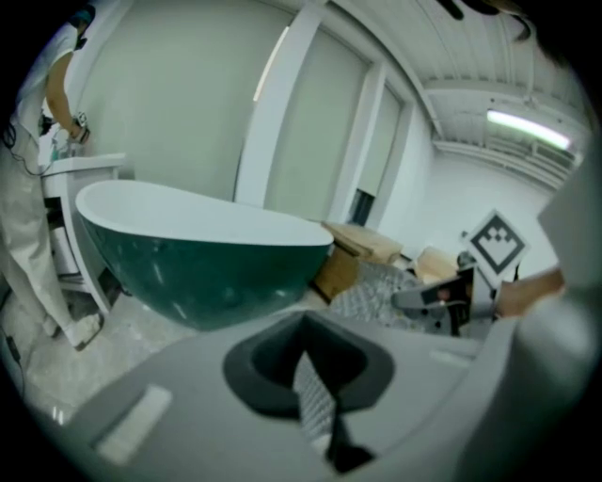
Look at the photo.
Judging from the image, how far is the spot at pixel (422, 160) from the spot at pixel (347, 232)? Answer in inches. 95.1 inches
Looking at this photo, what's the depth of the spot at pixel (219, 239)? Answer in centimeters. 36.0 centimeters
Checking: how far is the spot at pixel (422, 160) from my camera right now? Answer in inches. 73.0 inches
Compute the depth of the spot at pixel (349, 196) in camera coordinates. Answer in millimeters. 1387 millimeters
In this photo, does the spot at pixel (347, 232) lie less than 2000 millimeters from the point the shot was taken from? yes
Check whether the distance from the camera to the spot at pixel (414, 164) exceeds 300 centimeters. no
